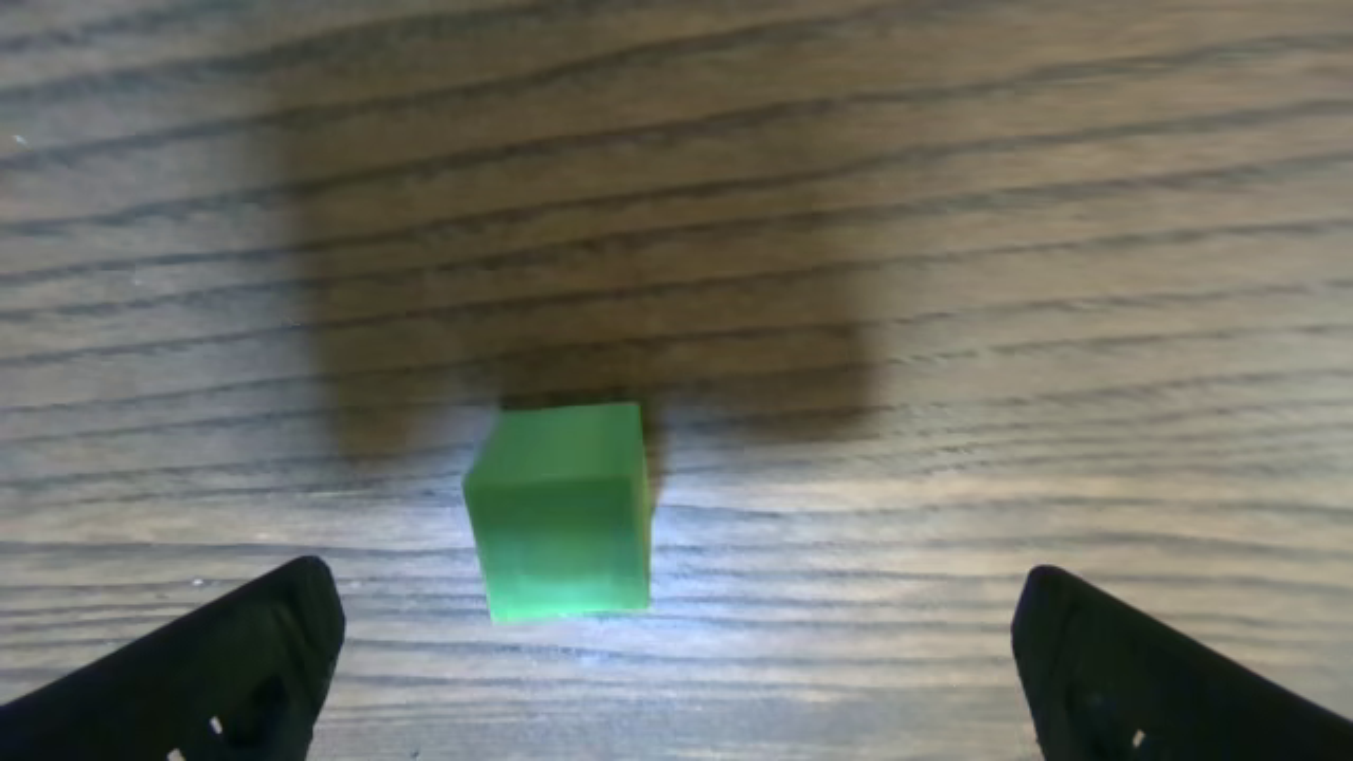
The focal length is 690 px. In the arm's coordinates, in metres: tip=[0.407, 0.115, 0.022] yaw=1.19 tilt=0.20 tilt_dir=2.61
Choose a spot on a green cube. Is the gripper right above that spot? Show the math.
Green cube: at (561, 508)
Going straight down, the gripper lands at: (671, 483)
Error right in the image ≈ -0.017 m
Error up in the image ≈ 0.009 m (measured in the arm's xy plane; from this camera angle, the point appears below the landing spot)
Image right, in the arm's axes = (cos(yaw), sin(yaw)) = (cos(1.19), sin(1.19)) = (0.372, 0.928)
Image up, in the arm's axes = (-sin(yaw), cos(yaw)) = (-0.928, 0.372)
Move = error right × image right + error up × image up = -0.017 × (0.372, 0.928) + 0.009 × (-0.928, 0.372) = (-0.015, -0.012) m
Target = tip + move = (0.407, 0.115) + (-0.015, -0.012) = (0.392, 0.103) m
Length of the move = √((-0.015)² + (-0.012)²) = 0.019 m
Lined up (within 0.02 m)? 0.019 < 0.02, so yes
